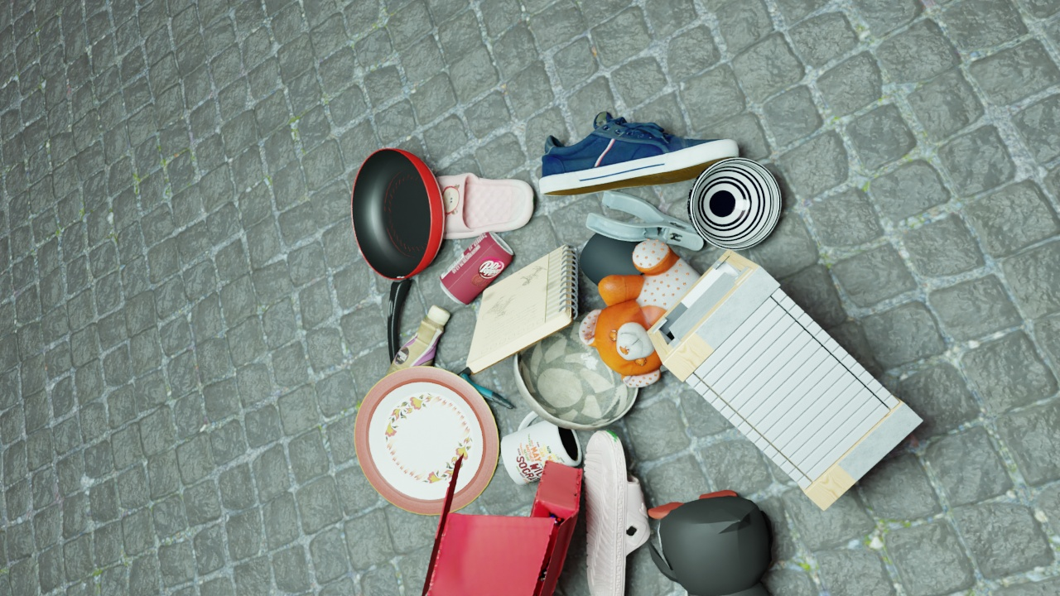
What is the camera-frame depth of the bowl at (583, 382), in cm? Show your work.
Edge pixels: (535, 343), (609, 425)
Actual size across the view ~ 15.4 cm
Apparent size = sqrt((609 - 535)**2 + (425 - 343)**2) = 110 px
Focal length ~ 760 px
Depth = focal length * actual size / apparent size = 760 * 15.4 / 110 = 106.4 cm
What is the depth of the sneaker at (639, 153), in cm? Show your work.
Edge pixels: (541, 168), (737, 143)
Actual size across the view ~ 28.2 cm
Apparent size = sqrt((737 - 541)**2 + (168 - 143)**2) = 198 px
Depth = focal length * actual size / apparent size = 760 * 28.2 / 198 = 108.2 cm
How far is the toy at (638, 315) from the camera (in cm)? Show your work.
Edge pixels: (662, 241), (612, 370)
Actual size across the view ~ 17.9 cm
Apparent size = sqrt((662 - 612)**2 + (370 - 241)**2) = 138 px
Depth = focal length * actual size / apparent size = 760 * 17.9 / 138 = 98.6 cm
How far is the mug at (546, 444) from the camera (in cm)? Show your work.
Edge pixels: (501, 459), (575, 432)
Actual size across the view ~ 11.2 cm
Apparent size = sqrt((575 - 501)**2 + (459 - 432)**2) = 79 px
Depth = focal length * actual size / apparent size = 760 * 11.2 / 79 = 107.7 cm
